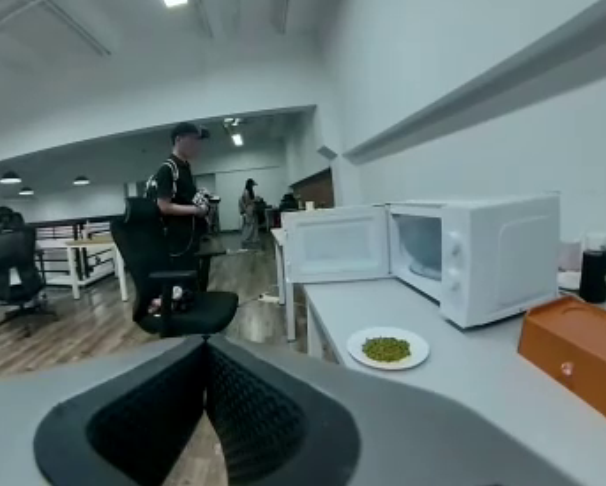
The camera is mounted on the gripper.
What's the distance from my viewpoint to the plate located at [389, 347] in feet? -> 2 feet
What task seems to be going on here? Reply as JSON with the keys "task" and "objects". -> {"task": "putting a plate of food into a microwave to heat it", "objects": ["plate of green food", "microwave"]}
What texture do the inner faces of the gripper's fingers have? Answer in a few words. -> A bumpy, grid-like texture
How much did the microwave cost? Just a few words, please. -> Can't tell from the photo
